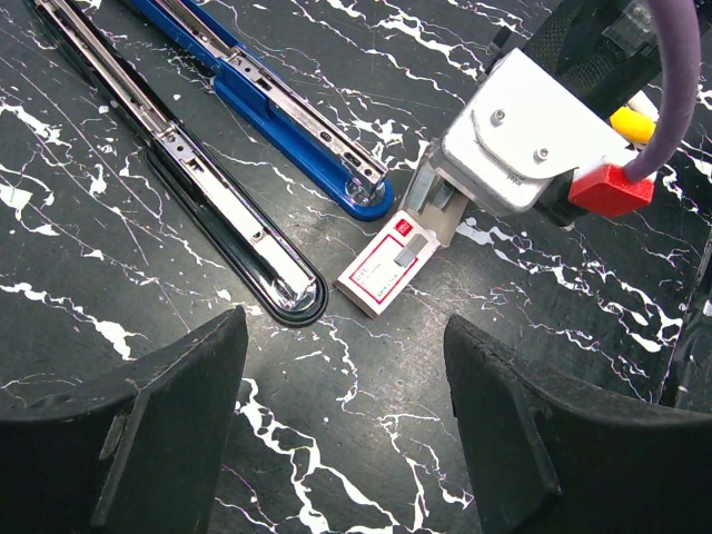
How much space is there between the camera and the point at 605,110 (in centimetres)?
20.5

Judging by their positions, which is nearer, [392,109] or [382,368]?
[382,368]

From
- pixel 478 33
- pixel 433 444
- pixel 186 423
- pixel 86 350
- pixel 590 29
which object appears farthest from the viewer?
pixel 478 33

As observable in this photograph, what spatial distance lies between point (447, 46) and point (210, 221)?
0.244 m

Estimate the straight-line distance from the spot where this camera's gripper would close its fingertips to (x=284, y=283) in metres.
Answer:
0.120

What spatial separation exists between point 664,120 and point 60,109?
1.100ft

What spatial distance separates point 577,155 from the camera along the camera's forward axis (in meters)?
0.149

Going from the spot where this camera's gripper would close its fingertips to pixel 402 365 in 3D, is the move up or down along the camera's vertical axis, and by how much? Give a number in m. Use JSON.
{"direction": "down", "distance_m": 0.045}

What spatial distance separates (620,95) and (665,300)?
0.707 feet

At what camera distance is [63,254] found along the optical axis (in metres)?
0.268

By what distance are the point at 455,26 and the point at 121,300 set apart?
339 millimetres

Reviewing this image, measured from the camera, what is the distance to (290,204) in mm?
303

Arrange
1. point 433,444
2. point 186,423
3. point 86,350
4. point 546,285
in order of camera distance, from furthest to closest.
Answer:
point 546,285
point 433,444
point 86,350
point 186,423

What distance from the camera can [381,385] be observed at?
284 mm

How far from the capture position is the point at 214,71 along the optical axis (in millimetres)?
304

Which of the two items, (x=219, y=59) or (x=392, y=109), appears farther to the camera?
(x=392, y=109)

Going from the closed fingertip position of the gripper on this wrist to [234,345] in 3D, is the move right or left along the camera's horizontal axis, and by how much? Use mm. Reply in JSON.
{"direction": "left", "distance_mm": 33}

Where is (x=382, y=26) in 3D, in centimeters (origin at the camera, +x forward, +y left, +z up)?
(35.4, -2.8, 19.9)

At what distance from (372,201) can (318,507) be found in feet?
0.651

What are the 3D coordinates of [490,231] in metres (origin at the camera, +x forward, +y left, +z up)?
(0.326, -0.106, 0.028)

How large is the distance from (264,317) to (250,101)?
0.487ft

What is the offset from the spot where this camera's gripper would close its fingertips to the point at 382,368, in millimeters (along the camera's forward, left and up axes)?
(138, -24, -46)

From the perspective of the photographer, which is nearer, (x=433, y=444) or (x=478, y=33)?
(x=433, y=444)

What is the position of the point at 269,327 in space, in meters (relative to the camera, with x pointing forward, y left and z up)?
(0.280, 0.050, -0.037)

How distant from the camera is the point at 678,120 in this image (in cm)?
10.9

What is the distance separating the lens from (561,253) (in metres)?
0.333

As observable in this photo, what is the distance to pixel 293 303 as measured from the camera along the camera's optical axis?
0.282 m
